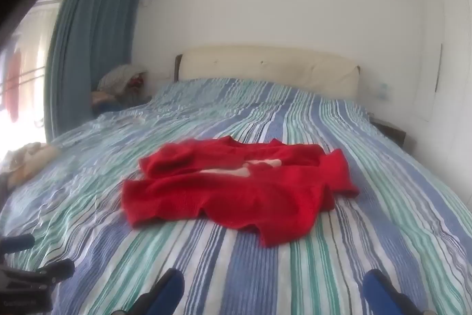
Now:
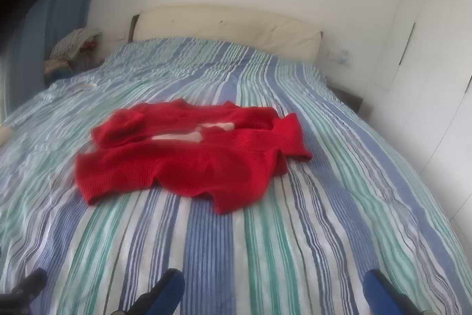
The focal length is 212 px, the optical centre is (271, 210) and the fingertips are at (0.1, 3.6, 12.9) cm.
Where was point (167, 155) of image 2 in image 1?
[215, 188]
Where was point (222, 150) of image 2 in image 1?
[269, 185]
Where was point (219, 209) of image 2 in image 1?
[265, 242]
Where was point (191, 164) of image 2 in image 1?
[238, 197]
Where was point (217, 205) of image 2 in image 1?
[263, 238]
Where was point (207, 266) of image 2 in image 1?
[249, 296]
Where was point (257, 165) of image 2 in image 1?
[304, 200]
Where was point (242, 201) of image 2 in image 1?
[288, 236]
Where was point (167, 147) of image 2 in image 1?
[215, 180]
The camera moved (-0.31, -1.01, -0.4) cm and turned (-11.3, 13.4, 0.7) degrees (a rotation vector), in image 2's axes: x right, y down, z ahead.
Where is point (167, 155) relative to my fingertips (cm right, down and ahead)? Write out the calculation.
Match in image 1: (215, 188)
Lens distortion: too large to triangulate
Depth by eye ≈ 27.5 cm
Right of the camera ≈ -15.1 cm
Down from the camera ≈ -8.0 cm
From the fingertips = (right, down, depth) − fingertips = (-15.1, -8.0, 27.5) − (0.1, 3.6, 12.9) = (-15.2, -11.6, 14.6) cm
Between the fingers? no
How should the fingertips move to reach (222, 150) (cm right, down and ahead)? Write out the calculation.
Match in image 1: (269, 185)
Lens distortion: too large to triangulate
Depth by eye ≈ 32.4 cm
Right of the camera ≈ -7.9 cm
Down from the camera ≈ -9.7 cm
From the fingertips = (right, down, depth) − fingertips = (-7.9, -9.7, 32.4) − (0.1, 3.6, 12.9) = (-8.0, -13.3, 19.5) cm
Between the fingers? no
